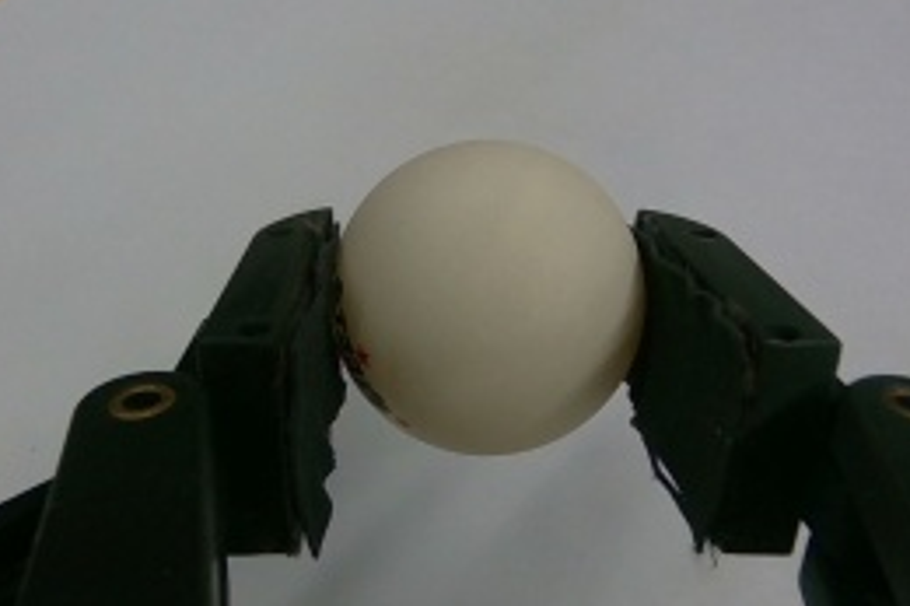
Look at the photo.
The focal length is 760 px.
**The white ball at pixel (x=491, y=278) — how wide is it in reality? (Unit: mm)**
Approx. 37 mm.

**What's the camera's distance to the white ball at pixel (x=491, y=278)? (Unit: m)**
Approx. 0.089 m.

